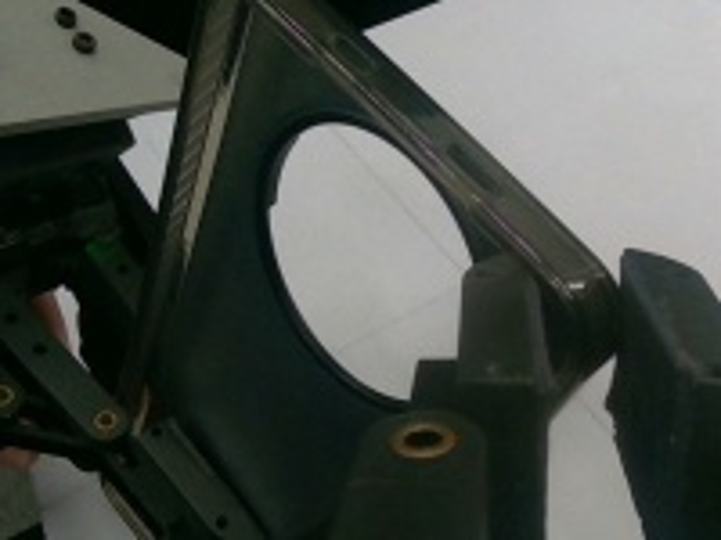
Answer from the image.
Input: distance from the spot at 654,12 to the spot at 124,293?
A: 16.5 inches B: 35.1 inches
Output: A
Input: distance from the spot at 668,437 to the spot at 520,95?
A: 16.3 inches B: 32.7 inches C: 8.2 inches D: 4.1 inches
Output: A
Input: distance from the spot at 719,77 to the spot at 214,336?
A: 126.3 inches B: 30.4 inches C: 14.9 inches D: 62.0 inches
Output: C
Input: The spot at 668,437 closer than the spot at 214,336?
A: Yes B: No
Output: A
